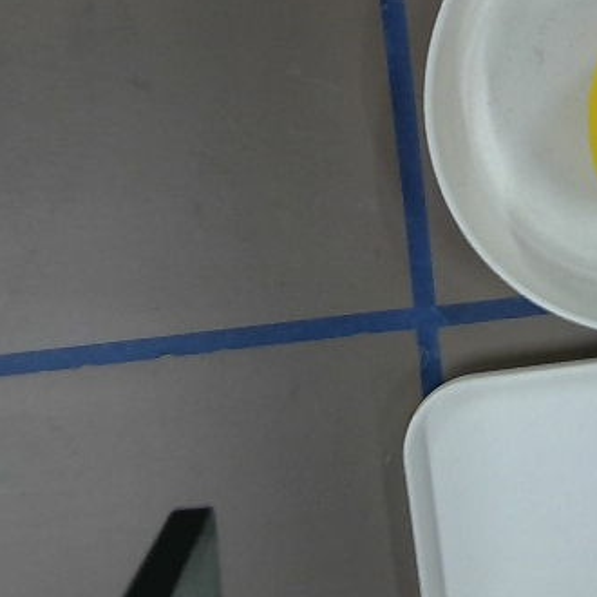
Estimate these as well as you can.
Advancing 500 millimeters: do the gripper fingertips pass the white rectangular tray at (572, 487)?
yes
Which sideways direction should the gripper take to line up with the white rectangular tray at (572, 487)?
right
